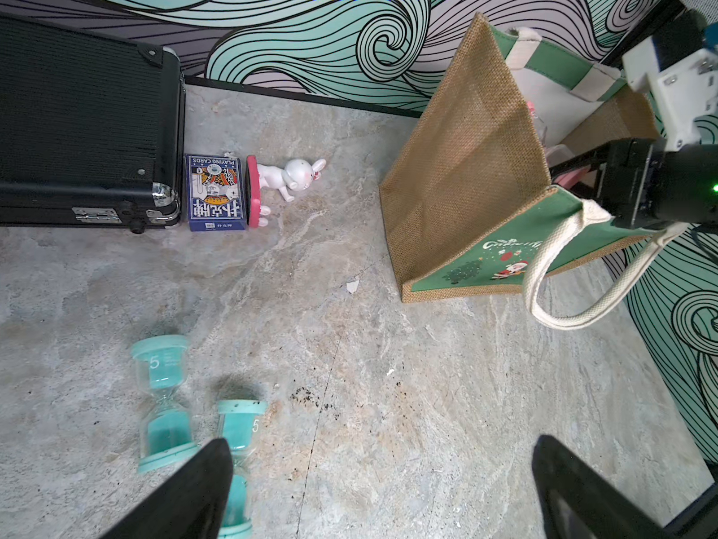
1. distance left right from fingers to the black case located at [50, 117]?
12 in to the left
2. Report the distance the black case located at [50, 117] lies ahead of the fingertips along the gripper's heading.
about 10 in
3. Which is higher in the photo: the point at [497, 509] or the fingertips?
the fingertips
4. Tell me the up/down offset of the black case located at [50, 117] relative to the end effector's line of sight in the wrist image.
3 in up
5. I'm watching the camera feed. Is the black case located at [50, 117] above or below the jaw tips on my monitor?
above
